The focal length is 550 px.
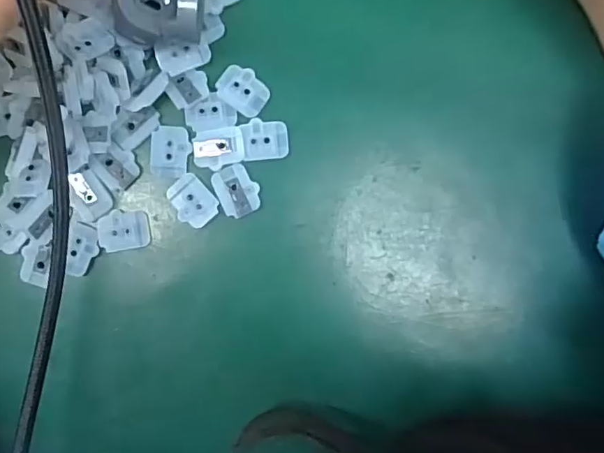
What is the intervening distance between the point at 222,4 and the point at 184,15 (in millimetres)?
36

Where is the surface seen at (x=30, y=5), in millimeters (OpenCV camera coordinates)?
(-76, -62, 139)

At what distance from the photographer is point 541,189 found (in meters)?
0.255

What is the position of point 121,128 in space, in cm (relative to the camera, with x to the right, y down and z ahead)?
(-7.7, -4.1, 21.9)

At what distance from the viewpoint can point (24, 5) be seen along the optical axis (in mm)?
137

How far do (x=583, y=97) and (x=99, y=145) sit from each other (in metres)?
0.203

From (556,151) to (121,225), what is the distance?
7.33 inches

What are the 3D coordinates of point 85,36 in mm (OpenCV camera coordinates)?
(-87, -76, 202)

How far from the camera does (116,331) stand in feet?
0.748

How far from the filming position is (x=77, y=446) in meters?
0.220

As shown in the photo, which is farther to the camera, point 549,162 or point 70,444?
point 549,162

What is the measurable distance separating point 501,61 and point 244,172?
12.2 cm

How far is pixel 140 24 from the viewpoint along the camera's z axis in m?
0.193

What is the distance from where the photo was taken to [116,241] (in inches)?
8.60

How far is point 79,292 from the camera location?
223mm

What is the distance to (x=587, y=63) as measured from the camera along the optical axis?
9.88 inches

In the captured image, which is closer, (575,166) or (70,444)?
(70,444)

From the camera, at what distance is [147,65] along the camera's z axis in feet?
0.714

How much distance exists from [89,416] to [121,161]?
11.0cm

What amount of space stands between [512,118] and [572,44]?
3.6cm
